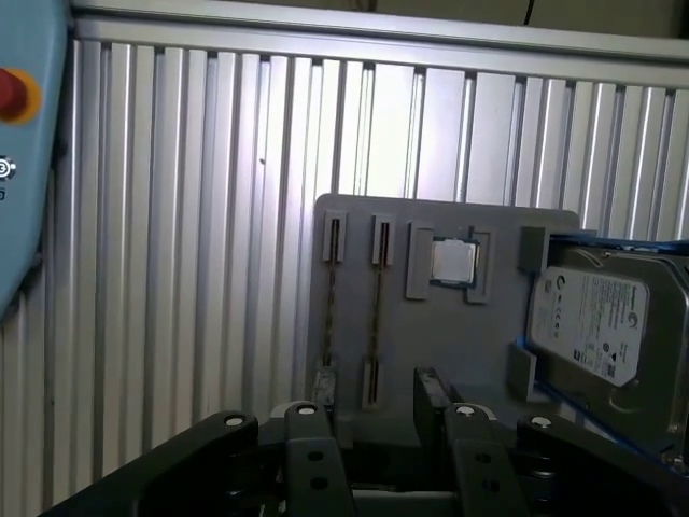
If this image were rotated 180 degrees, on which side of the grey fixture would the red button at pixel [16, 98] be, left or right?
A. left
B. right
B.
Which side of the frame, left or right, holds the grey fixture?
A. left
B. right
B.
If this photo were flipped horizontally, which side would the small square processor chip at pixel [452, 263] be on, right or left?
A. right
B. left
B.
After mirroring the image horizontally, which of the two has the smaller x coordinate, the red button at pixel [16, 98] or the small square processor chip at pixel [452, 263]?
A. the red button
B. the small square processor chip
B.
If you crop this photo a little at a time from the bottom edge, which of the red button at pixel [16, 98] or the grey fixture gets cut off first?
A. the grey fixture
B. the red button
A.
